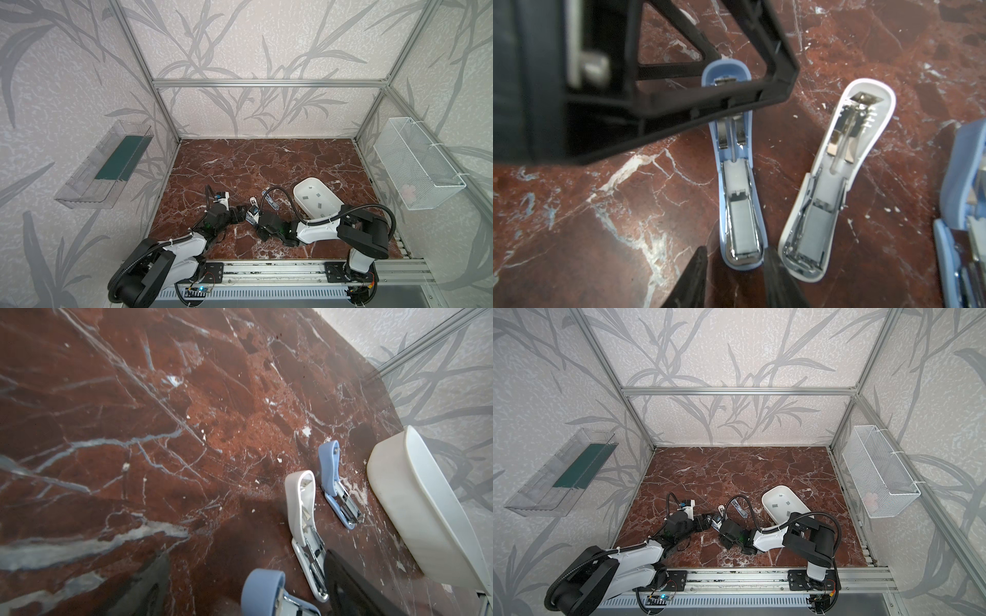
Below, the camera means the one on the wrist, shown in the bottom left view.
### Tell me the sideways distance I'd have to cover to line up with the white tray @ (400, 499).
Just about 23.4 cm right.

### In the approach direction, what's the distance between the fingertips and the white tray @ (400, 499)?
Around 14.3 cm forward.

